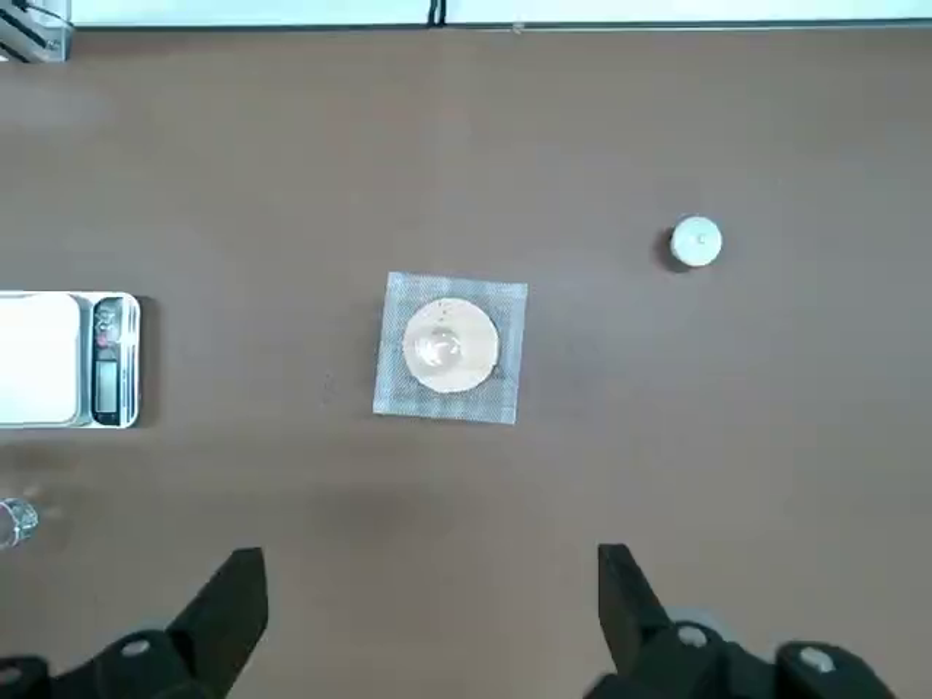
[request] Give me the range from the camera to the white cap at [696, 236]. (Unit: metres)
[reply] It's 0.588 metres away.
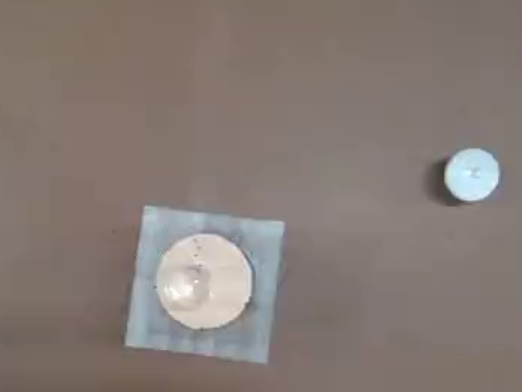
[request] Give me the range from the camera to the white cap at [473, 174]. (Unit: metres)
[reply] It's 0.568 metres away.
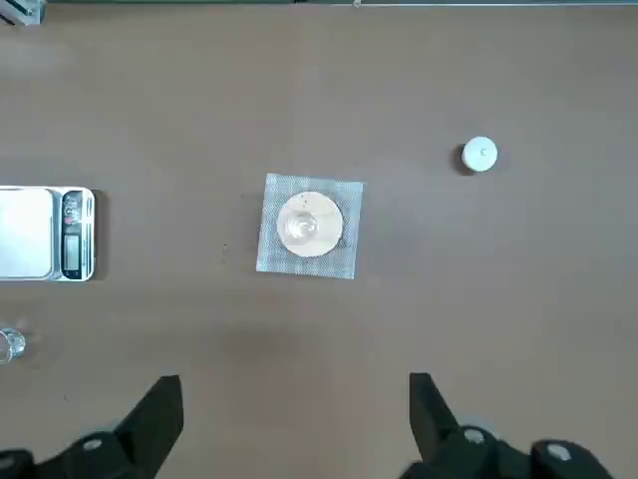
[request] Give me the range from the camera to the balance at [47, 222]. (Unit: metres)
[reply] It's 0.590 metres away.
